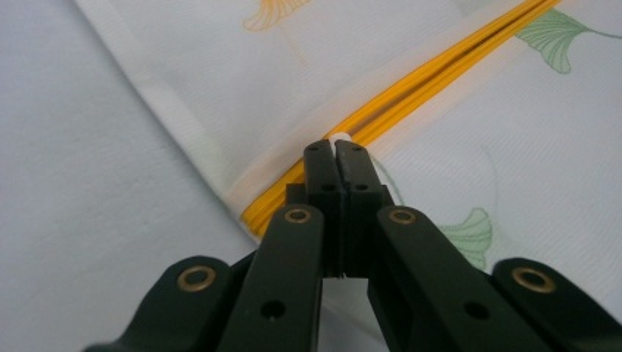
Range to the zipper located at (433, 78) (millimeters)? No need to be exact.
About 155 millimeters from the camera.
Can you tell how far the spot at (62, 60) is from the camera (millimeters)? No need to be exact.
Maybe 128 millimeters.
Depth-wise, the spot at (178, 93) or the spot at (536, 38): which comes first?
The spot at (178, 93) is in front.
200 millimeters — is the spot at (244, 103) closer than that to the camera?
Yes.
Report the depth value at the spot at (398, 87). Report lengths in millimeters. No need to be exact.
Maybe 150 millimeters.
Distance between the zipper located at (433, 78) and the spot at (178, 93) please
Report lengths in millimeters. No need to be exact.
Roughly 118 millimeters in a straight line.
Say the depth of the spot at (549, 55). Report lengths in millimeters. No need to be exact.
Maybe 170 millimeters.
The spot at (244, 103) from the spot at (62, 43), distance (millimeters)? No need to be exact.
roughly 77 millimeters
